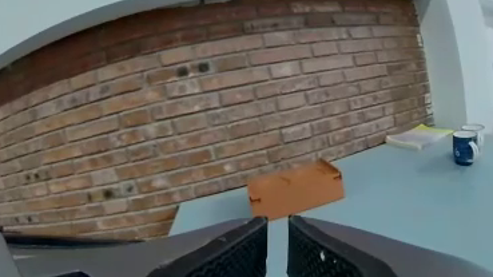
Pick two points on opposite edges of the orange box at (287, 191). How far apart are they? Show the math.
Physical size ≈ 23.5 cm
Edges: (250, 202), (340, 177)
Size in pixels = √((340 − 250)² + (202 − 177)²) = 93 px
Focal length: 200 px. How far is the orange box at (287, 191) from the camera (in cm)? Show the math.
Distance = focal length × physical size / size in pixels = 200 × 23.5 / 93 = 50.5 cm
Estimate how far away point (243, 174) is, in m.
0.70
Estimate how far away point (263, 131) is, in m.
0.71
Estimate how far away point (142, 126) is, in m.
0.62
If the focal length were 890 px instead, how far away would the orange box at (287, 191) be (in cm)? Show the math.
Distance = focal length × physical size / size in pixels = 890 × 23.5 / 93 = 224.9 cm
